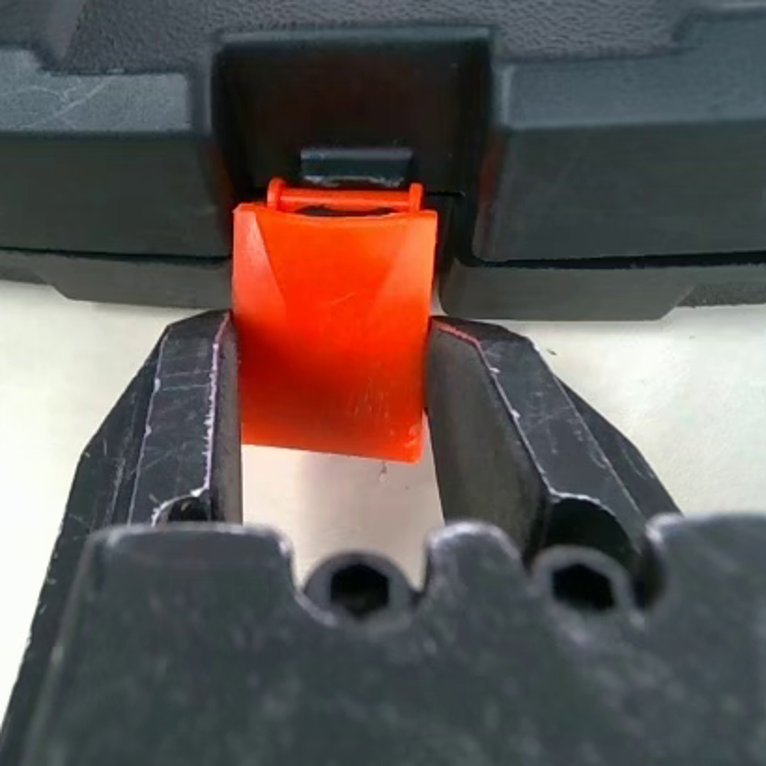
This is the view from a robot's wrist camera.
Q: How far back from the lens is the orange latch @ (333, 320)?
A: Maybe 10.0 centimetres.
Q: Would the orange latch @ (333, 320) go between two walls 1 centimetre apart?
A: No
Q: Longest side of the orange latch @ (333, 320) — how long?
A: I'd guess 3.8 centimetres.
